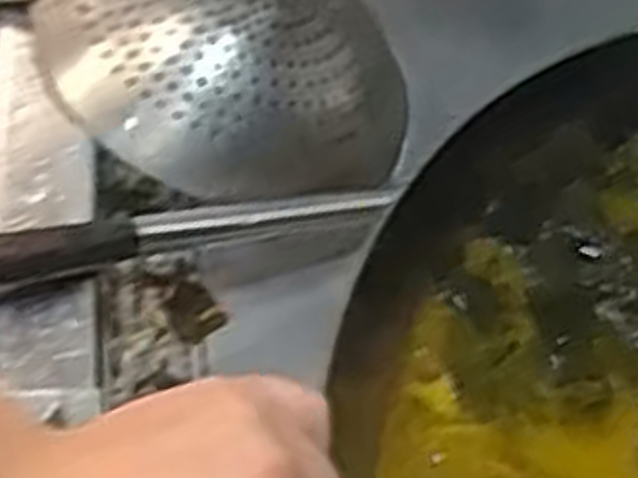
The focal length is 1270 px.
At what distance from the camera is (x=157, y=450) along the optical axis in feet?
1.176

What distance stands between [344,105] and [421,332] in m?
0.321

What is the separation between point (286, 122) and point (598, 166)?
0.251 meters

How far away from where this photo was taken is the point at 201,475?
35.0cm

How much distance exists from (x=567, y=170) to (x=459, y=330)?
0.109 m

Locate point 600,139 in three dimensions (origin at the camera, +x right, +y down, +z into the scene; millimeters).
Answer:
(136, -48, 616)

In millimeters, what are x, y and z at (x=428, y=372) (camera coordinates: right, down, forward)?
(46, 56, 539)

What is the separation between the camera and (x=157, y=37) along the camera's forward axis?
800mm

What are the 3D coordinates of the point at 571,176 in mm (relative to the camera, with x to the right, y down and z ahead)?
(120, -30, 610)

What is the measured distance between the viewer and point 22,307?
0.718m

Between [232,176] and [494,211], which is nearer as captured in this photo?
[494,211]

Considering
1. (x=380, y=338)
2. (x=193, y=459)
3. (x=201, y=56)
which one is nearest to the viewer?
(x=193, y=459)

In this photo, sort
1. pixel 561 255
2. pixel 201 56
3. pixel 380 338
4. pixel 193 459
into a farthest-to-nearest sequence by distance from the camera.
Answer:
pixel 201 56 > pixel 561 255 > pixel 380 338 > pixel 193 459

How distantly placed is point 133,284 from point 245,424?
0.444m

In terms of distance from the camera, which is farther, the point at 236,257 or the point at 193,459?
the point at 236,257

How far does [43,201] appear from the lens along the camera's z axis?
74.5 centimetres

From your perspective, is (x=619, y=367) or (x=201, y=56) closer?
(x=619, y=367)

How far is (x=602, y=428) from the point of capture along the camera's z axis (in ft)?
1.756

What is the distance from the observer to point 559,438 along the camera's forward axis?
53.0 centimetres

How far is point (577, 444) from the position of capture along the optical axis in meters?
0.529

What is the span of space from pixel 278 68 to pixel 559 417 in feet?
1.124

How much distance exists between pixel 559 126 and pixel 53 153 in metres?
0.326

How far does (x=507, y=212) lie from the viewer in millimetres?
597
